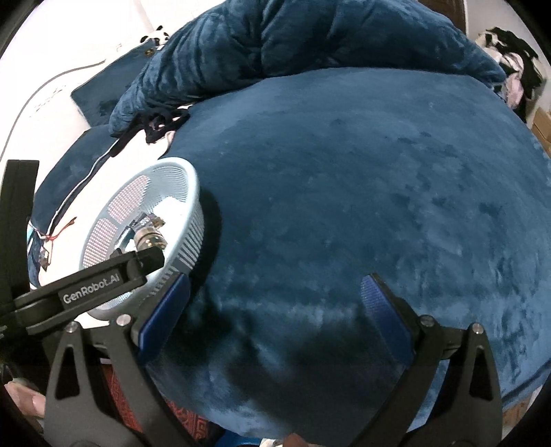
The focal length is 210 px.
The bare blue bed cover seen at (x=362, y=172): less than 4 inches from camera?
No.

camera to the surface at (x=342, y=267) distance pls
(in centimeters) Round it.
20 centimeters.

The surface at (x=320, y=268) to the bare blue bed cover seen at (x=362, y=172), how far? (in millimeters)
145 millimeters.

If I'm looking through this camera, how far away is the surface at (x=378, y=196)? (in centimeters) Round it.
23 centimeters.

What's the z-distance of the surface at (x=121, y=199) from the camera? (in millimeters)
314 millimeters.

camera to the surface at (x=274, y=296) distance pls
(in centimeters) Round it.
20 centimeters.

